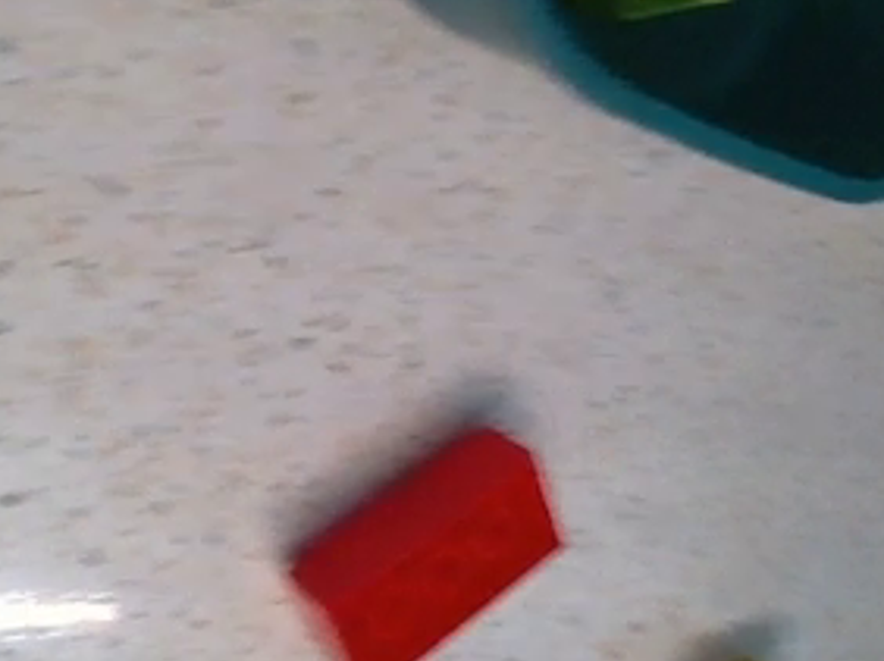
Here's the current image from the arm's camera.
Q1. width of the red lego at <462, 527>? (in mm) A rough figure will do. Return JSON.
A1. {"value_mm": 37}

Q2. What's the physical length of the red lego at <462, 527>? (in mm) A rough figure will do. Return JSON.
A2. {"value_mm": 62}

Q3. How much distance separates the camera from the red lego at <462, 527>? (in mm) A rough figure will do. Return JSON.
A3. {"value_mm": 285}

